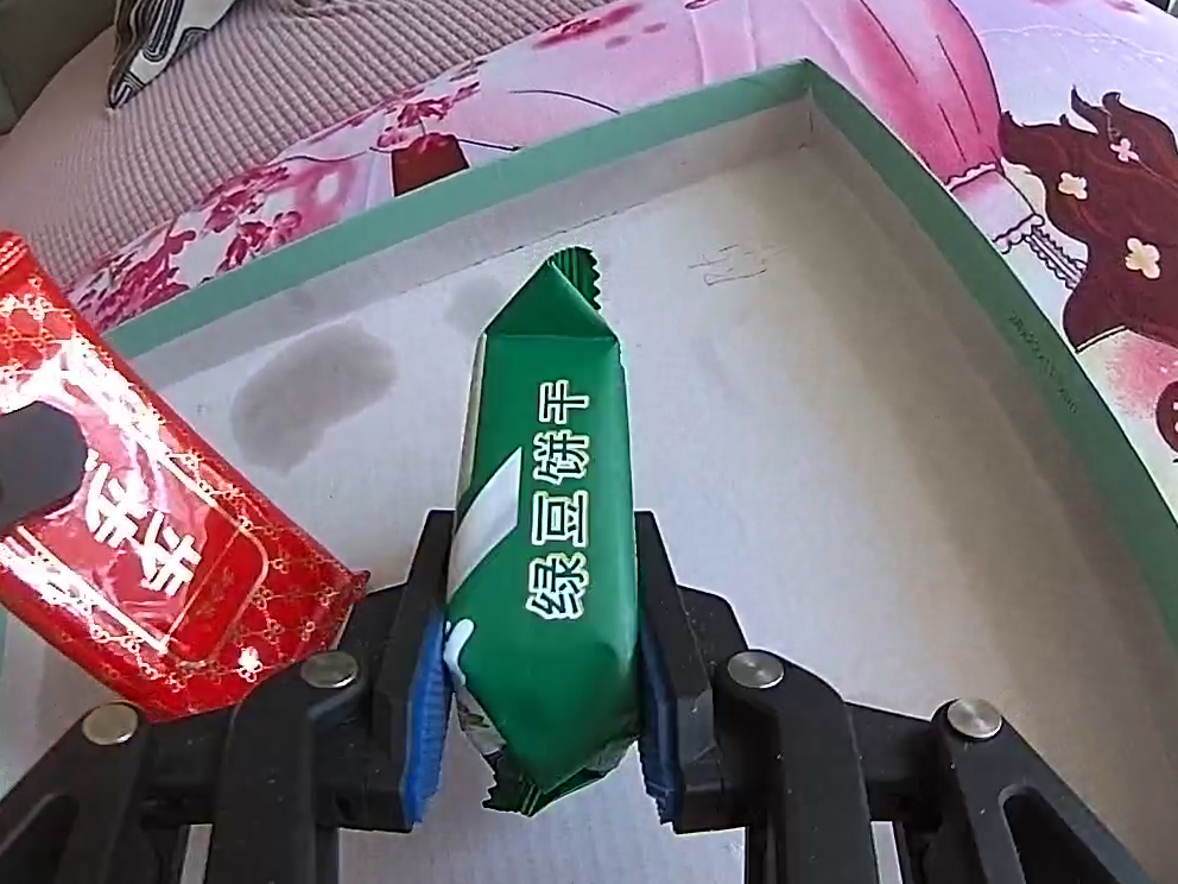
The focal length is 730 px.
1. Sliding the green biscuit packet at <540, 592> straight sideways in the image until it meets the red foil packet at <171, 581>, which direction would it travel: left or right?
left
2. Turned a quarter turn clockwise, would the green biscuit packet at <540, 592> sit above the red foil packet at <171, 581> in the picture?
no
